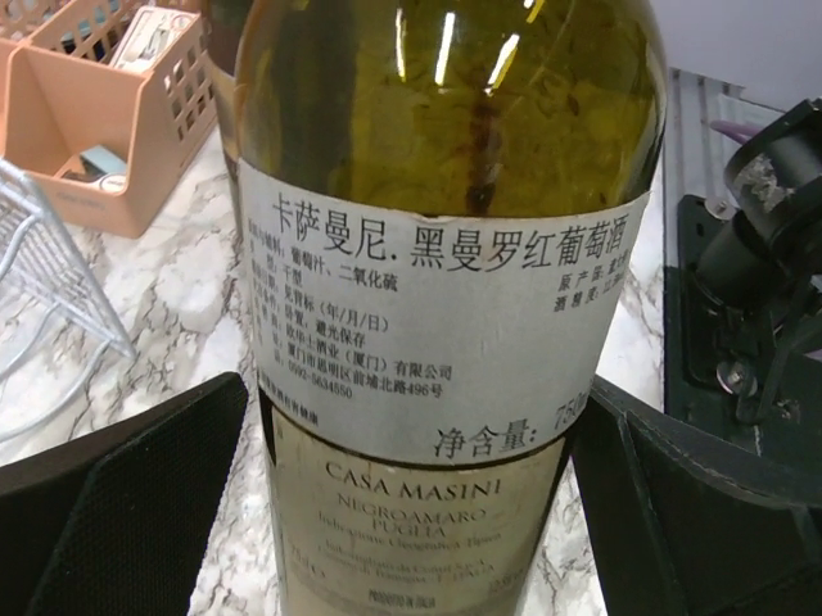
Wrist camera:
- Robot, how far forward along the gripper's pointing direction is the orange perforated plastic tray @ (x=73, y=141) from your fingertips?
- About 28.0 centimeters
- Along the approach axis, how far is the black arm joint @ (x=791, y=212) ahead of the jaws?
- About 17.5 centimeters
- how far r the fingers from the white paper label @ (x=432, y=322)
- About 7.3 centimeters
- Which way to the orange perforated plastic tray @ (x=73, y=141) from the tool tip, left or right?
- Left
- Is the black arm joint @ (x=791, y=212) left or right of the gripper, and by how much?
- Right by 22.5 centimeters
